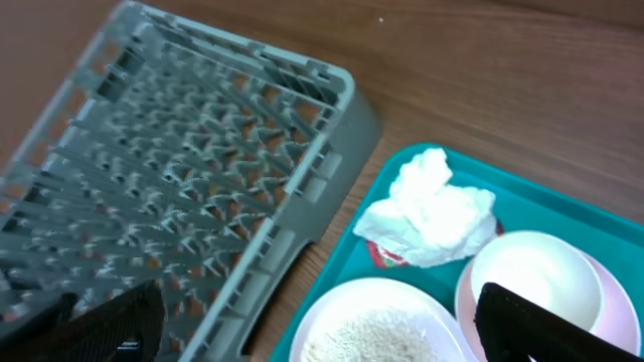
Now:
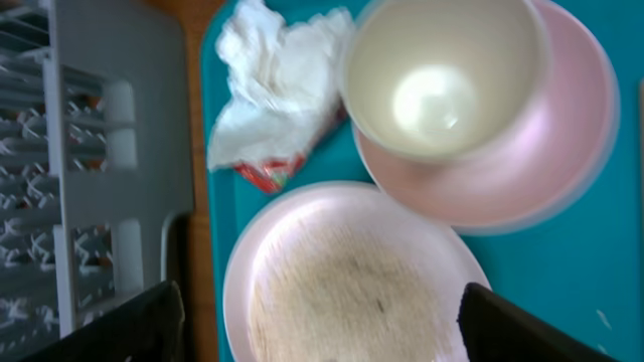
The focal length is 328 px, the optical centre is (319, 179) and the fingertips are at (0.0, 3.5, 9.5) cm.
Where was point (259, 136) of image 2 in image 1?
[395, 235]
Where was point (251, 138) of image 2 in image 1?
[388, 230]
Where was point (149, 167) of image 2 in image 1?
[318, 206]
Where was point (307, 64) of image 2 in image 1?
[451, 216]
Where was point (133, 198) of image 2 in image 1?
[301, 220]
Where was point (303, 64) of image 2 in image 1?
[449, 214]
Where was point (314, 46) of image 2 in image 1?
[462, 208]
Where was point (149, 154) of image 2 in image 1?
[323, 199]
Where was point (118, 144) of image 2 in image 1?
[315, 186]
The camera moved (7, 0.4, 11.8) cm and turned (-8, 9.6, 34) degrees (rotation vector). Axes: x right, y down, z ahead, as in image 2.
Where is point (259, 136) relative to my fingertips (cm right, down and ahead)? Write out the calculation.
In image 1: (395, 235)
Lens distortion: small
Without the rotation = (395, 235) rotated by (8, -9.6, -34) degrees = (346, 156)
Disparity in x = 346 - 259 = 87 px
Pixels from centre = 346 - 319 = 27 px
Depth = (focal length * move right - pixels from centre * move ahead) / disparity = (328 * 7 - 27 * 11.8) / 87 = (2296 - 318.6) / 87 = 1977.4 / 87 = 22.7 cm
Right of the camera = (x - centre x) * depth / focal length = (259 - 319) * 22.7 / 328 = -4.2 cm
Down from the camera = (y - centre y) * depth / focal length = (136 - 179) * 22.7 / 328 = -3.0 cm
Offset = (right, down, depth) - fingertips = (-4.2, -3.0, 22.7) - (0.0, 3.5, 9.5) = (-4.2, -6.5, 13.2) cm
Between the fingers? no
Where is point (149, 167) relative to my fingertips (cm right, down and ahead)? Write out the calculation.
In image 1: (318, 206)
Lens distortion: small
Without the rotation = (318, 206) rotated by (8, -9.6, -34) degrees = (268, 175)
Disparity in x = 268 - 149 = 119 px
Pixels from centre = 268 - 319 = -51 px
Depth = (focal length * move right - pixels from centre * move ahead) / disparity = (328 * 7 - (-51) * 11.8) / 119 = (2296 - (-601.8)) / 119 = 2897.8 / 119 = 24.4 cm
Right of the camera = (x - centre x) * depth / focal length = (149 - 319) * 24.4 / 328 = -12.6 cm
Down from the camera = (y - centre y) * depth / focal length = (167 - 179) * 24.4 / 328 = -0.9 cm
Offset = (right, down, depth) - fingertips = (-12.6, -0.9, 24.4) - (0.0, 3.5, 9.5) = (-12.6, -4.4, 14.9) cm
Between the fingers? no
